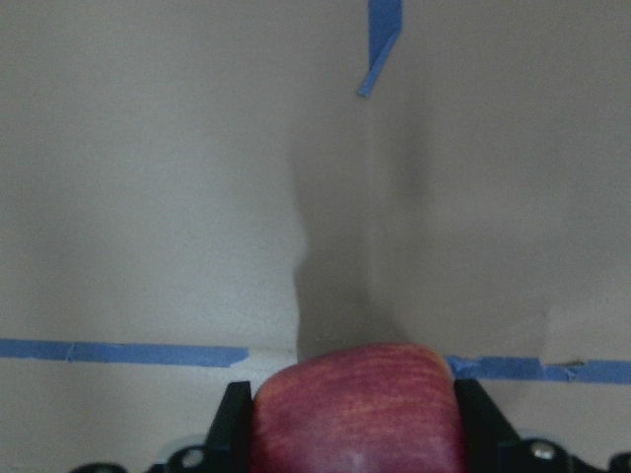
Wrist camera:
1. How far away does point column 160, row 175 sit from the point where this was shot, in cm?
approx. 16.6 centimeters
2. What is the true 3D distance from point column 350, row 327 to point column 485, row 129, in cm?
approx. 8.4 centimeters
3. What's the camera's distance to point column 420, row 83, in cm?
approx. 14.1 centimeters
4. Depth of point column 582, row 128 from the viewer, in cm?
approx. 13.7 centimeters
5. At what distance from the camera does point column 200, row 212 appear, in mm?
approx. 168 millimeters
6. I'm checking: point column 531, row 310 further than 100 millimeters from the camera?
yes
